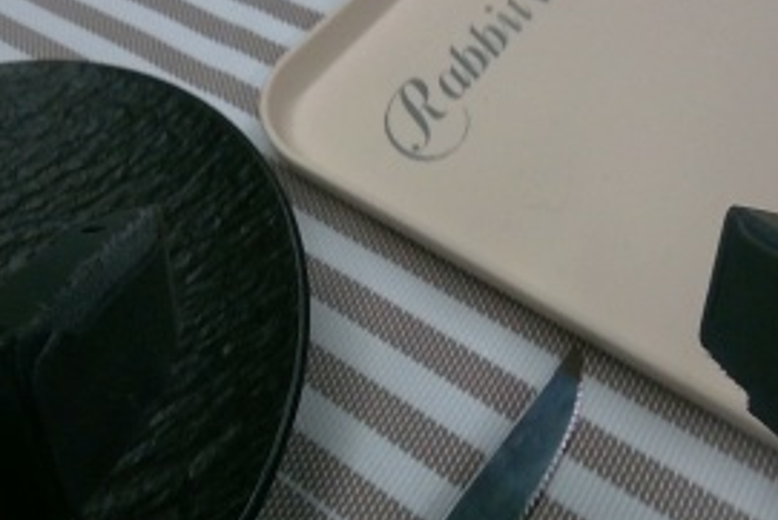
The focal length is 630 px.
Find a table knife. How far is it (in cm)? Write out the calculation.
Location: (500, 489)
Edge pixels: (477, 471), (528, 509)
Apparent size = sqrt((528 - 477)**2 + (509 - 471)**2) = 64 px
Physical size ~ 1.5 cm
Depth = focal length * physical size / apparent size = 630 * 1.5 / 64 = 14.8 cm
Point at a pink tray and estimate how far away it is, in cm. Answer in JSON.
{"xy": [707, 104], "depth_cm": 21.3}
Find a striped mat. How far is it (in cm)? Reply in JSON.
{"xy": [650, 492], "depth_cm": 15.5}
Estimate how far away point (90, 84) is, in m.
0.210
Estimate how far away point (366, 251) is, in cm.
19.7
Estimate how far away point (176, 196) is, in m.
0.192
